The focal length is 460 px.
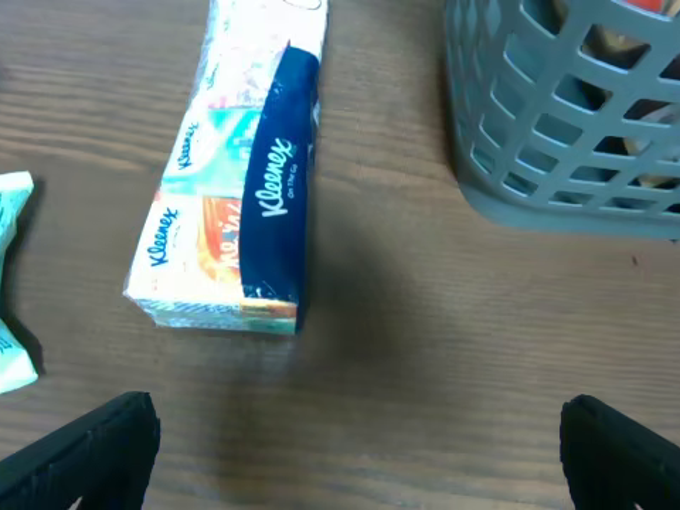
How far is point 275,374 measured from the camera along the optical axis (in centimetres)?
23.9

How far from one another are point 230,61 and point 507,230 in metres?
0.198

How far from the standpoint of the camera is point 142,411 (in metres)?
0.093

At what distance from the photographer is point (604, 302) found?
0.275 m

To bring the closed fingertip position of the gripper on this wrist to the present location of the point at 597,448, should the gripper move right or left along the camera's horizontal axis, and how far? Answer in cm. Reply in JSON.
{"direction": "right", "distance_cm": 4.2}

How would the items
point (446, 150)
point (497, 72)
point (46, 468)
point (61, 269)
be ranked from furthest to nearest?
point (446, 150), point (61, 269), point (497, 72), point (46, 468)

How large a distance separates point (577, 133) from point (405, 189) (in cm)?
11.7

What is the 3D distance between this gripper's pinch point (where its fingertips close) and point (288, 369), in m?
0.151

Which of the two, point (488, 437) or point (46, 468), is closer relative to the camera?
point (46, 468)

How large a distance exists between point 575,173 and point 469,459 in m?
0.157

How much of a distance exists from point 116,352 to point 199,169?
103mm

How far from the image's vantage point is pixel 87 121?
1.013 ft

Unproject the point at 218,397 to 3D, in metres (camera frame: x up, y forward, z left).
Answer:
(-0.071, 0.232, 0.060)

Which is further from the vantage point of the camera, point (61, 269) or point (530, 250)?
point (530, 250)

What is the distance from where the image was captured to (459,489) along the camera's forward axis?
0.219 meters

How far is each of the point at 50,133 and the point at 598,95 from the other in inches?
12.43

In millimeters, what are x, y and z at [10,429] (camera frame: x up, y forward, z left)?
(-81, 217, 152)

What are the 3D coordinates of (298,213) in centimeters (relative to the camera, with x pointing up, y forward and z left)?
(2.0, 22.5, 2.0)

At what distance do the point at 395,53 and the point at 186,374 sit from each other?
0.289m

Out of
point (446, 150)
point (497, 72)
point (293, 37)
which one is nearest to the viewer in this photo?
point (497, 72)

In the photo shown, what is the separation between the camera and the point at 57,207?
276 mm

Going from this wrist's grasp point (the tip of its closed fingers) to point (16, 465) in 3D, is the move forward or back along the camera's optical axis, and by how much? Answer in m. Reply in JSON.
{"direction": "back", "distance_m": 0.030}

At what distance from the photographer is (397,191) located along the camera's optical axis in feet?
0.991

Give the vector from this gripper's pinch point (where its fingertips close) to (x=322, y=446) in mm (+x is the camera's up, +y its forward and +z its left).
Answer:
(-60, 129, 11)

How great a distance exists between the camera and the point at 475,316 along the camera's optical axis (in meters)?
0.264

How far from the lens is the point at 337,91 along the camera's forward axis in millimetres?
343
